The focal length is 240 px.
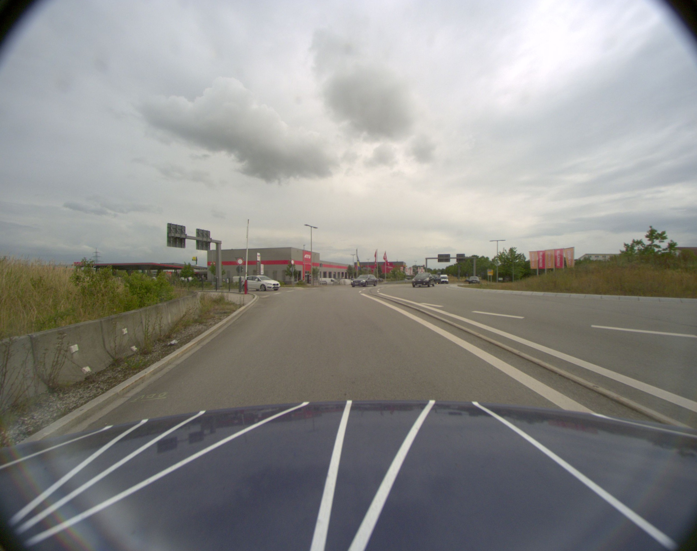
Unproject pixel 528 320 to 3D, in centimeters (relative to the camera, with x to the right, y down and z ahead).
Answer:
(568, 133, 779)

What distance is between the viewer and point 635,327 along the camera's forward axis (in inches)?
261

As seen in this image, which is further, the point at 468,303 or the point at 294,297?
the point at 294,297

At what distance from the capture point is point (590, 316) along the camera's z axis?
801cm

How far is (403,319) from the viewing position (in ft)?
27.5

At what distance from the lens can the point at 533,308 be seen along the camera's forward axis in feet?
31.9

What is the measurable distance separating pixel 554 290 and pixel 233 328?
18.9 m

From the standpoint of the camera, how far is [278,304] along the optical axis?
1283 cm

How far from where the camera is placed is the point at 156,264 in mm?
66114

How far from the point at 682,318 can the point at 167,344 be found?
13997 millimetres

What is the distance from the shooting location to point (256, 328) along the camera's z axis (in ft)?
24.0

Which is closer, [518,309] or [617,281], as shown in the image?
[518,309]

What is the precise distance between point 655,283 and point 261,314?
809 inches

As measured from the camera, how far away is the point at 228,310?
9.86m

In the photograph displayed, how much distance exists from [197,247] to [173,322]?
33662mm

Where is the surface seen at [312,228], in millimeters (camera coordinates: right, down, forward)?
(-4963, -6560, 32469)

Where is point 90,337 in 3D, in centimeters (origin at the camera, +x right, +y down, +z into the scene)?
(-407, 93, 385)

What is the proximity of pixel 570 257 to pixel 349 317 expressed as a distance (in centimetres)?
5962

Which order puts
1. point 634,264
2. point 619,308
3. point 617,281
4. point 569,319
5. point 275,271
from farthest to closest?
point 275,271 > point 634,264 > point 617,281 > point 619,308 > point 569,319

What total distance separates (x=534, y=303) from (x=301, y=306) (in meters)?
10.7

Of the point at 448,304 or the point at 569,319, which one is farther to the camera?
the point at 448,304

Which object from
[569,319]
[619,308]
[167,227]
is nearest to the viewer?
[569,319]

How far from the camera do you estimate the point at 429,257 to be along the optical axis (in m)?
63.9
